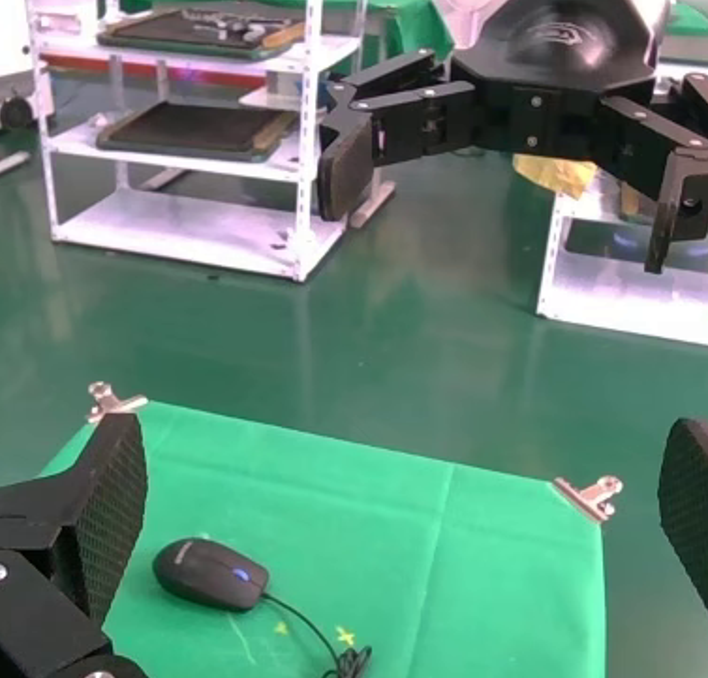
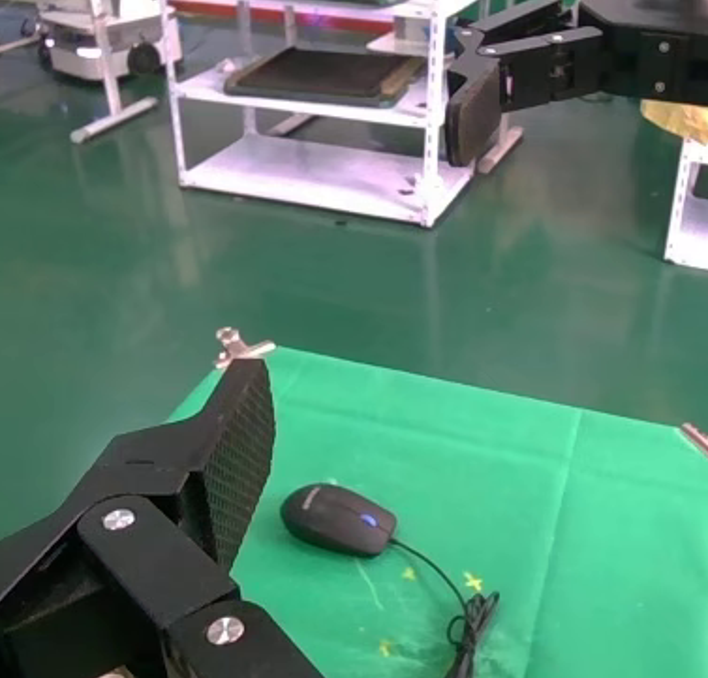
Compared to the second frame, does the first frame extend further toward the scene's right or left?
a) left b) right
b
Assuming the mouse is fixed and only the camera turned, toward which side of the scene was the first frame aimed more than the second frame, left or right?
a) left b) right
b
